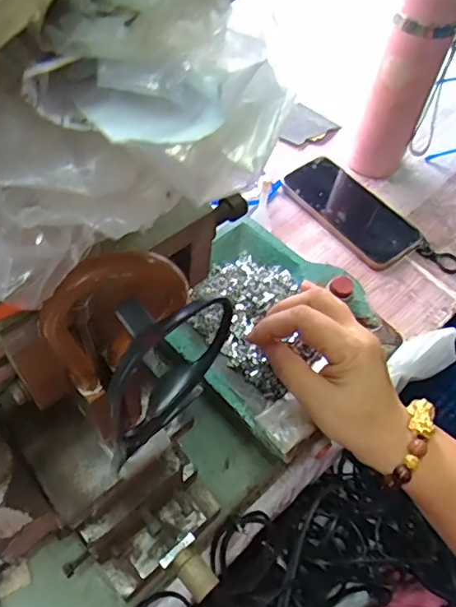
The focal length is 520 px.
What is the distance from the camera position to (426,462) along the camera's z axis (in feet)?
1.157

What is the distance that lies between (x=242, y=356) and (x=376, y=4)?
428 mm

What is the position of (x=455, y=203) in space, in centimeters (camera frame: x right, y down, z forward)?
(27.2, -12.1, 63.5)

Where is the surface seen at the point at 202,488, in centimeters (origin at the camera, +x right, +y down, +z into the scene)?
(-1.8, 13.0, 37.0)

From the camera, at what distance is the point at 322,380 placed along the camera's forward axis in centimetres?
36.3

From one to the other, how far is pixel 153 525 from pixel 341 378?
0.496ft

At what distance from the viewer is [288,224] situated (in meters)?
0.605

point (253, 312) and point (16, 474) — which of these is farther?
point (253, 312)

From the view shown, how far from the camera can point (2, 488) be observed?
234mm

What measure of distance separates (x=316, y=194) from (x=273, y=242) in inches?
6.09

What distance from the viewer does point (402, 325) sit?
53.2 cm

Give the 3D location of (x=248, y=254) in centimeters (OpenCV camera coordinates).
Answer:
(1.9, -4.6, 48.6)

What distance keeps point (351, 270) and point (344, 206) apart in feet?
0.277

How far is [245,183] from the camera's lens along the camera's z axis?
0.113 metres

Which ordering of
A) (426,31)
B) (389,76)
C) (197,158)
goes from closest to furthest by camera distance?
(197,158) < (426,31) < (389,76)

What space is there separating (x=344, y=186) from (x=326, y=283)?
210 mm

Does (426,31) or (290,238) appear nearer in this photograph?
(426,31)

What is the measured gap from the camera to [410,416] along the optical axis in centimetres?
37.9

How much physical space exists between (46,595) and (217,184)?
0.337 meters

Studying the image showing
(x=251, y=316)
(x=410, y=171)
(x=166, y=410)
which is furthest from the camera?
(x=410, y=171)

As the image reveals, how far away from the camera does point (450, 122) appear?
785 millimetres

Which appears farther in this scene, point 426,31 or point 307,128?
point 307,128

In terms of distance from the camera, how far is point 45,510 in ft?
0.789
